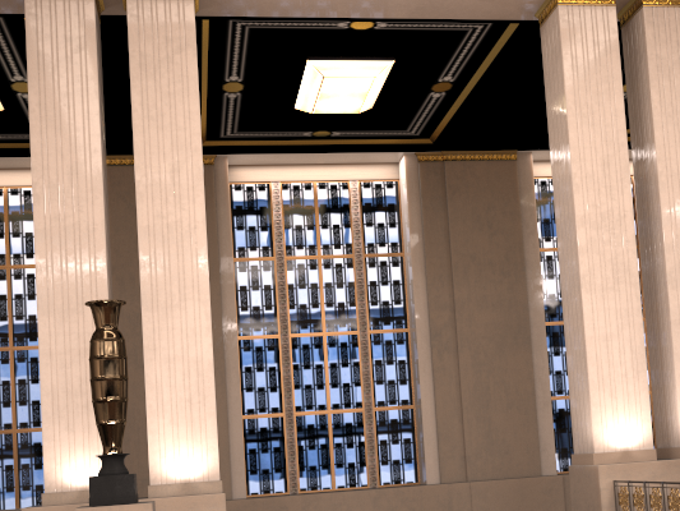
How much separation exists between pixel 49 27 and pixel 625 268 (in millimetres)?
6678

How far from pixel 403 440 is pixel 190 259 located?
8.36 metres

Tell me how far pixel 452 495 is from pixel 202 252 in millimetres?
8040

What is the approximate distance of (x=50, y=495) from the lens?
1126 cm

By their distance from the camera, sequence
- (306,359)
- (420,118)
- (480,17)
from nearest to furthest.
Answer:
(480,17) → (420,118) → (306,359)

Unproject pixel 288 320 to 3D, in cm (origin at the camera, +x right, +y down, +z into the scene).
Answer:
(-86, 111, 1932)

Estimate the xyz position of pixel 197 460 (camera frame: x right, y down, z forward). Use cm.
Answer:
(-146, 210, 1152)

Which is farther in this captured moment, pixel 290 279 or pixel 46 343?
pixel 290 279

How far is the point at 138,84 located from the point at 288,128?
625 cm

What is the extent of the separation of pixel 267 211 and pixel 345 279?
1762mm

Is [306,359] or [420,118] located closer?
[420,118]

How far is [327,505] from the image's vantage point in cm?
1785

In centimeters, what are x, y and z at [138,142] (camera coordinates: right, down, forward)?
(-208, -115, 1206)

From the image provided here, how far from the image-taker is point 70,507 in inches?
434

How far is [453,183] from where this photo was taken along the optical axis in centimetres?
1946

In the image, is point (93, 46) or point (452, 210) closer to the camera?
point (93, 46)

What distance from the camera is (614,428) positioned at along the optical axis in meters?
12.1

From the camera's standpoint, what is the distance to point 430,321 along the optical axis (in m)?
19.0

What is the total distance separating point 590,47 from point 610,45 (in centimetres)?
26

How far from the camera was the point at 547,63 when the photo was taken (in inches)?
526

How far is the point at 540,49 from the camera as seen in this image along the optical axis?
1481 centimetres

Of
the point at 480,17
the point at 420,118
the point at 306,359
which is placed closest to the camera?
the point at 480,17

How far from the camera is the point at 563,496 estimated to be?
18.3 meters
